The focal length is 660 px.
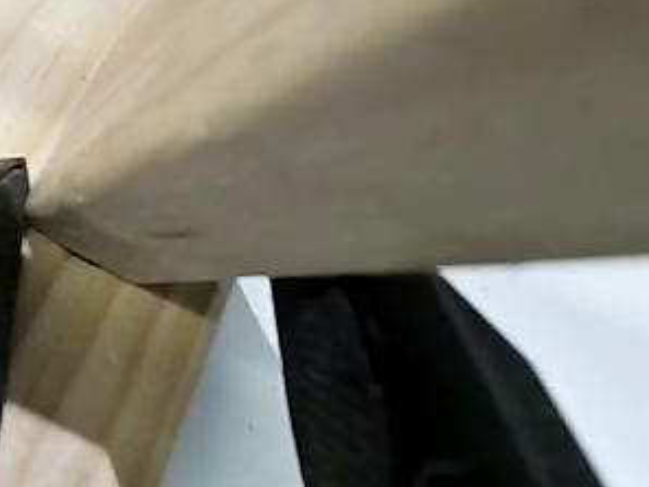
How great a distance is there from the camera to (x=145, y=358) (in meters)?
0.10

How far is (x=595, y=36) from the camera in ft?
0.11

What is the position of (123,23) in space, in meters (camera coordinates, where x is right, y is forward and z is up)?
(-0.037, 0.117, 0.041)

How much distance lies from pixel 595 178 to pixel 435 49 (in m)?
0.01

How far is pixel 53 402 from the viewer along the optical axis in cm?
9.0

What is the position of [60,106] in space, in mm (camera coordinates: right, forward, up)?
(-45, 105, 23)

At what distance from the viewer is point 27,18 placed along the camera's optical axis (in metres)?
0.11

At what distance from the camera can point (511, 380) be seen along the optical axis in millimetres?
65

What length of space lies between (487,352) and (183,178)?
32 millimetres

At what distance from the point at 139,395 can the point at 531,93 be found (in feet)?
0.25

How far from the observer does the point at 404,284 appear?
0.07 m

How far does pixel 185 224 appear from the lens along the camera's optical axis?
69mm

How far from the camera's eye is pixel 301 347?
0.08m

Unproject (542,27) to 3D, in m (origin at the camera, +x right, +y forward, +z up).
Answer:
(0.010, 0.033, 0.010)

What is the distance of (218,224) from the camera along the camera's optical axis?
6.5 cm
